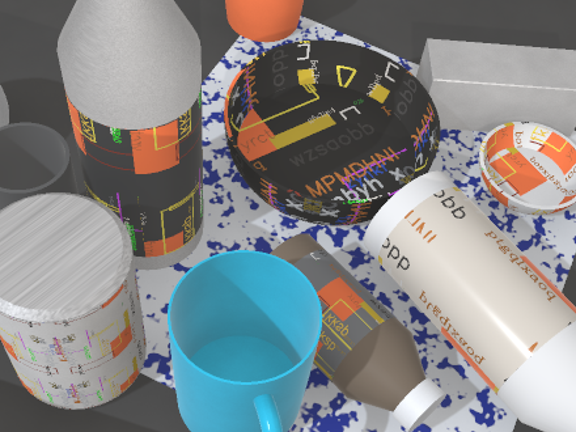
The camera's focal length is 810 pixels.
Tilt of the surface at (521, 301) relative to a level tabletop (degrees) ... 11 deg
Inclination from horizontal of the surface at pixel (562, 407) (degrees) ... 60 deg
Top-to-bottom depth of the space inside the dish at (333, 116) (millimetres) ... 33mm
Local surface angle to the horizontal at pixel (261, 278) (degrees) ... 90 deg
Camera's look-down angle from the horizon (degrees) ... 53 deg
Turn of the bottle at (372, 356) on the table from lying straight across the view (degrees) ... 48 deg
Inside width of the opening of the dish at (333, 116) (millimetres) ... 142mm
